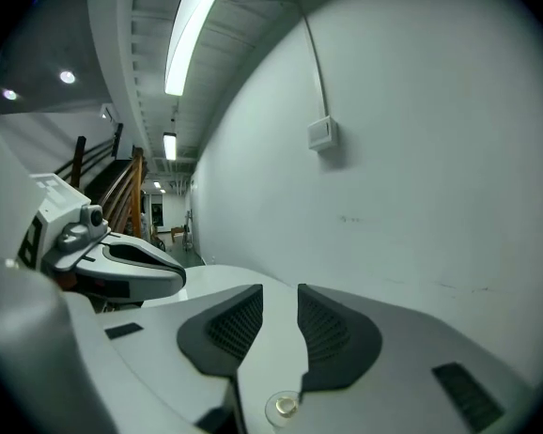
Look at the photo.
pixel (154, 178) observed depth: 3677 millimeters
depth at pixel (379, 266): 298 millimeters
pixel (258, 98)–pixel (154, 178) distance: 4657 millimeters
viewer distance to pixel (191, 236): 3763 millimeters
